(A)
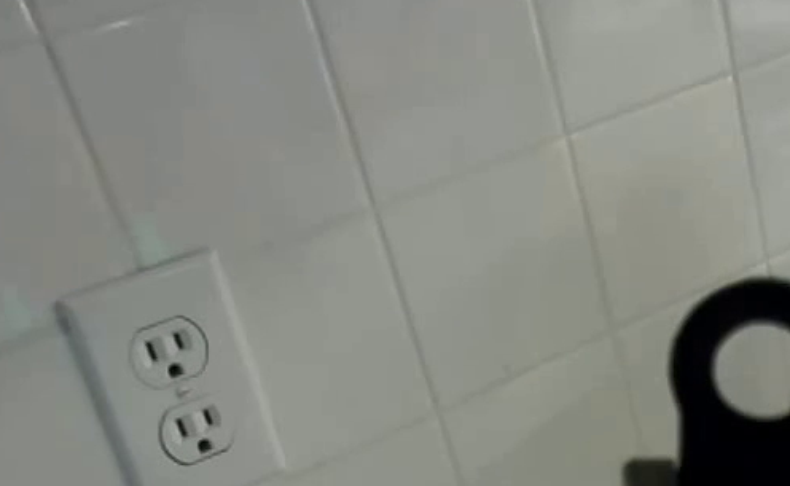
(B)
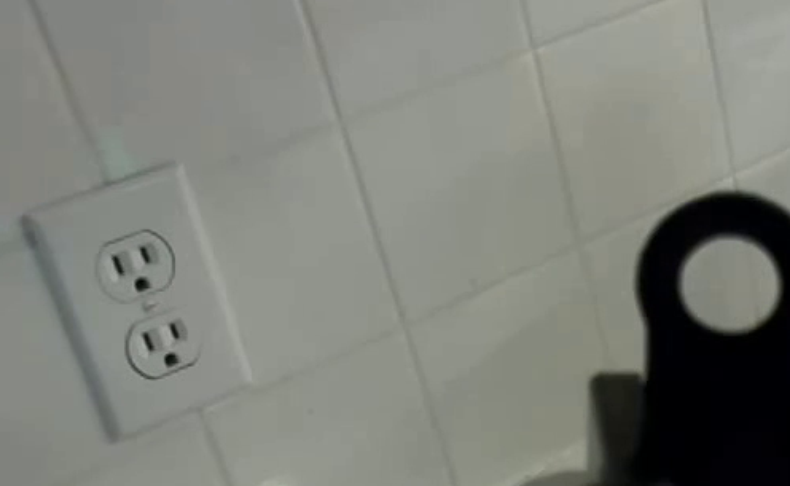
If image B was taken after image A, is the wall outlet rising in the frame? yes
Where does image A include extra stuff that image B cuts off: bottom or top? top
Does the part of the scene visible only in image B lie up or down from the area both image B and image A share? down
